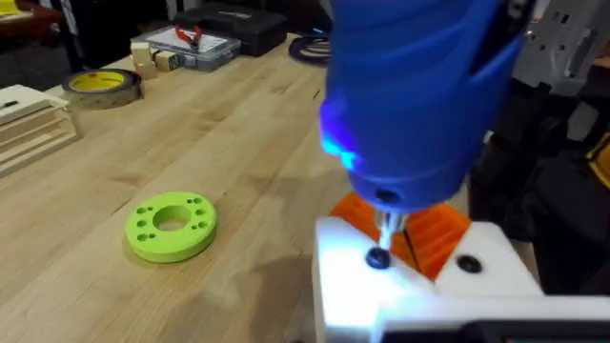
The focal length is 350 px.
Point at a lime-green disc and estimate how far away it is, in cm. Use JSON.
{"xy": [162, 246], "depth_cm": 32.9}
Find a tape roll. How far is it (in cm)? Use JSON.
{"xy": [98, 89], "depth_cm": 58.2}
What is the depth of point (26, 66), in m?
2.642
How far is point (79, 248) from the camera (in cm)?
34.3
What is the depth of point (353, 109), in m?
0.098
